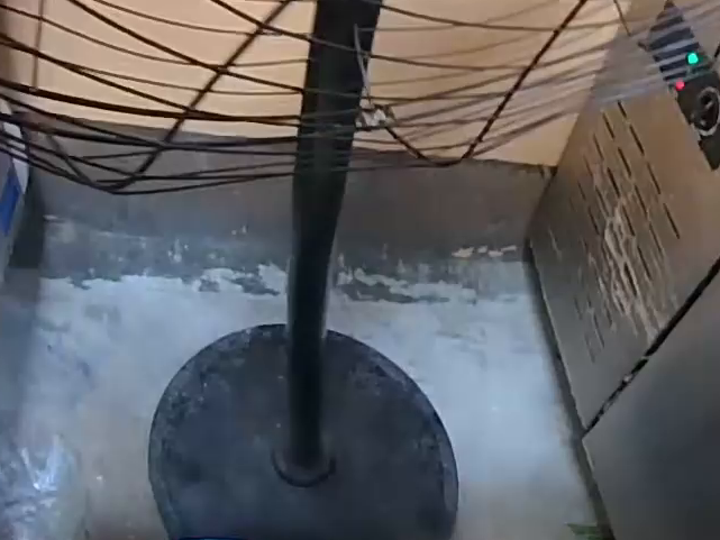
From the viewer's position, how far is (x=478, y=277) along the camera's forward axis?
111.9cm

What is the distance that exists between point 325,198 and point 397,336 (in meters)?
0.623

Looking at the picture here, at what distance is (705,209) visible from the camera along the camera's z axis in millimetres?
592

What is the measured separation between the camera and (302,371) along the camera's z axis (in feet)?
2.097

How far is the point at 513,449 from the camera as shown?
0.992 m

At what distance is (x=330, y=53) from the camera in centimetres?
36.9

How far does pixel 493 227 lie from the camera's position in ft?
3.577

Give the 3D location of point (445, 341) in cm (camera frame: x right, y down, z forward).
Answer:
(13.0, 10.9, 107.3)

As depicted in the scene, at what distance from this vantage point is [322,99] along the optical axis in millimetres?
394

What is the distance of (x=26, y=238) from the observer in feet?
3.262

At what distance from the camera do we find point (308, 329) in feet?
1.936

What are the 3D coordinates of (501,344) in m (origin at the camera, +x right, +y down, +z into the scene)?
(0.220, 0.118, 1.085)

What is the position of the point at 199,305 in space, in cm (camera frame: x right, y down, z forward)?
(-24.6, 5.7, 102.4)
